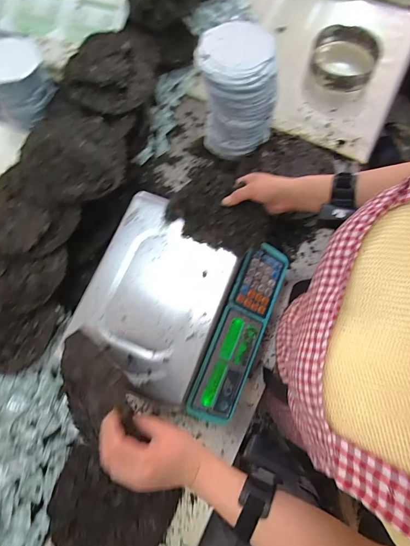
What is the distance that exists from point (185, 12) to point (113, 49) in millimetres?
238

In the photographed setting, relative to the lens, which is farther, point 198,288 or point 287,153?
point 287,153

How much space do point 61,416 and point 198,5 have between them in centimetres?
105.4

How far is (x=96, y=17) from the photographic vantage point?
2.983 ft

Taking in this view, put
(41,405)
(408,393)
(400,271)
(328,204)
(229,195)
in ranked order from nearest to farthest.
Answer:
(408,393)
(400,271)
(328,204)
(229,195)
(41,405)

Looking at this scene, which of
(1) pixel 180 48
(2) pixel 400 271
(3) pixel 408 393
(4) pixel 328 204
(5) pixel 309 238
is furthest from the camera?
(1) pixel 180 48

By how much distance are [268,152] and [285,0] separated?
21.44 inches

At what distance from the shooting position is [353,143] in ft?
2.634

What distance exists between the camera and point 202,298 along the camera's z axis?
0.580 m

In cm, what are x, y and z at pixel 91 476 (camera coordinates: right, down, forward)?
(-17.9, 32.6, 57.3)

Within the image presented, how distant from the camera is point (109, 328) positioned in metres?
0.585

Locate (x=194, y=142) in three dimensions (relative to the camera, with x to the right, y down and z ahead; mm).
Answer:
(-24, -330, 848)

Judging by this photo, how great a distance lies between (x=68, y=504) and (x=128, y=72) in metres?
0.846

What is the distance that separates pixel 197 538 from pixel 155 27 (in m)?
1.162

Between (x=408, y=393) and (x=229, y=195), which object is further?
(x=229, y=195)

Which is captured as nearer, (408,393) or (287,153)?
(408,393)

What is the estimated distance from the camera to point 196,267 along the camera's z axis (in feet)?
1.979

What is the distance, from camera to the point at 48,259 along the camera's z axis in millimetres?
704

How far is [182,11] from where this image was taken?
2.904ft

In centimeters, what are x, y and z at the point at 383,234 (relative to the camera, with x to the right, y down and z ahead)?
(14.7, -3.2, 26.8)

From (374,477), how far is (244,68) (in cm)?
67.5

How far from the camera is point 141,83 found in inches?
30.98

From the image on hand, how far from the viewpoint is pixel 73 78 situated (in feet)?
2.475
